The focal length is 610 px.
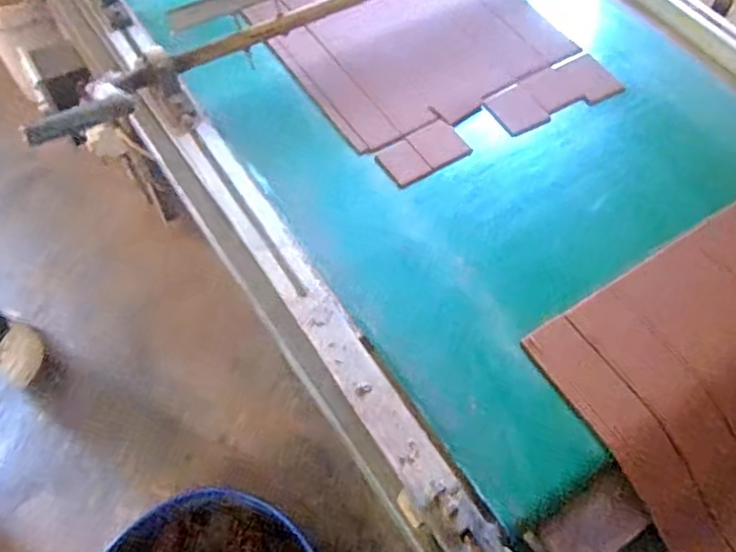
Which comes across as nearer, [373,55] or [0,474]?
[373,55]

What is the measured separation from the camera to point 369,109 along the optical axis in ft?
3.078

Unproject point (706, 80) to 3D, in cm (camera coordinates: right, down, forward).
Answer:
(57.0, -32.9, 102.1)

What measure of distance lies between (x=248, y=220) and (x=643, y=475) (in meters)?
0.565

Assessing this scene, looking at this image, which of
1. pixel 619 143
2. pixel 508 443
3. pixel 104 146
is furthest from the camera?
pixel 104 146

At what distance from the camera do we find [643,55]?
1094 millimetres

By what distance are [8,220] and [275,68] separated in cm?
133.4

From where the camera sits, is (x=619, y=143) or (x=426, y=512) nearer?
(x=426, y=512)

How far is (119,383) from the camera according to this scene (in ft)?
5.068

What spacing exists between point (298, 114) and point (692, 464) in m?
0.699

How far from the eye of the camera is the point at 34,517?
1380 mm

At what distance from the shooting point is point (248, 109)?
0.902 meters

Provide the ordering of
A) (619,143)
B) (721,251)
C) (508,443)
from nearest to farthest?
(508,443), (721,251), (619,143)

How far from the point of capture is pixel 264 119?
35.60 inches

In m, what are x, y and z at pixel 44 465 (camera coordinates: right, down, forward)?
(-0.762, 0.447, 1.427)

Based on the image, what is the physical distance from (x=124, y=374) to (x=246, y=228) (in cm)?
97.1

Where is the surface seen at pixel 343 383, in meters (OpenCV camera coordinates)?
(-0.028, 0.120, 0.680)

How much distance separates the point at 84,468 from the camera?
1.437 m

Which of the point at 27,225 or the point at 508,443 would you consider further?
the point at 27,225

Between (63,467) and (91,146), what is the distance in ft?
2.479

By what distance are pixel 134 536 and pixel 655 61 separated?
1.319 m

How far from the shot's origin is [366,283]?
2.607 feet

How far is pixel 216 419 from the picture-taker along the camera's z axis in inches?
57.84
